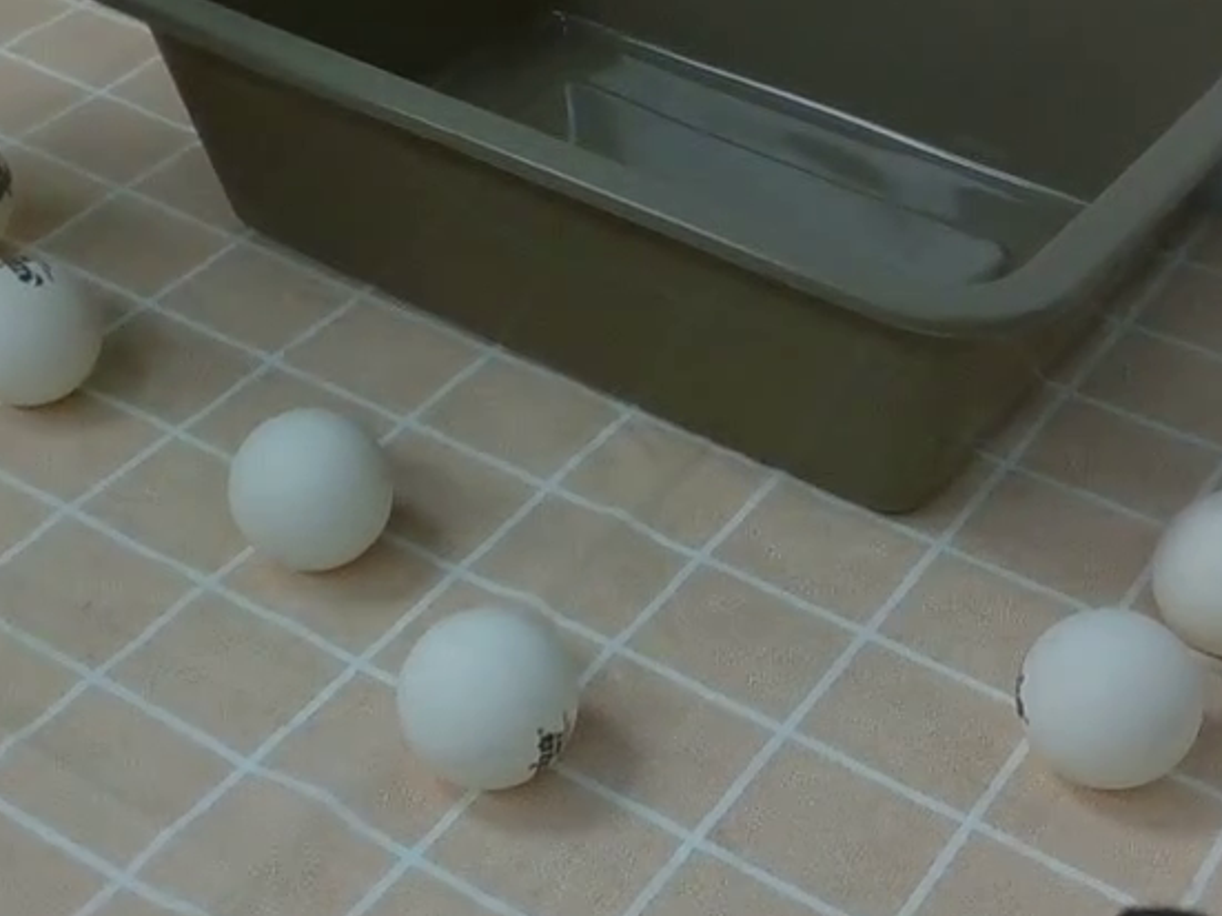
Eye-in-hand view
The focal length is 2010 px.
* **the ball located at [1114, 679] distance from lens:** 42.9 cm
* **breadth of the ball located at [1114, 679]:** 3.9 cm
